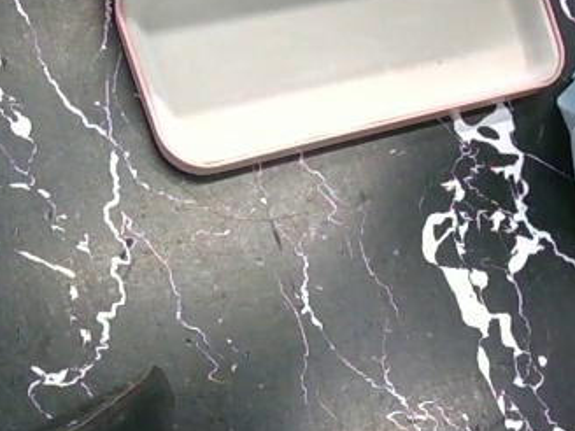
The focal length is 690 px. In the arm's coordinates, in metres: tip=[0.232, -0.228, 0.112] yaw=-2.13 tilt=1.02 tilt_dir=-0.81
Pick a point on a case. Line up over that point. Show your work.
Case: pixel (300, 13)
Going straight down, the gripper lands at: (271, 381)
Offset right in the image ≈ 0.006 m
Offset up in the image ≈ 0.134 m
Image right, in the arm's axes = (cos(yaw), sin(yaw)) = (cos(-2.13), sin(-2.13)) = (-0.531, -0.848)
Image up, in the arm's axes = (-sin(yaw), cos(yaw)) = (0.848, -0.531)
Move = offset right · image right + offset up · image up = 0.006 · (-0.531, -0.848) + 0.134 · (0.848, -0.531) = (0.110, -0.076) m
Goal = tip + move = (0.232, -0.228) + (0.110, -0.076) = (0.342, -0.304) m
Length of the move = √(0.110² + (-0.076)²) = 0.134 m
Lined up before the move (within 0.02 m)? 0.134 ≥ 0.02, so no
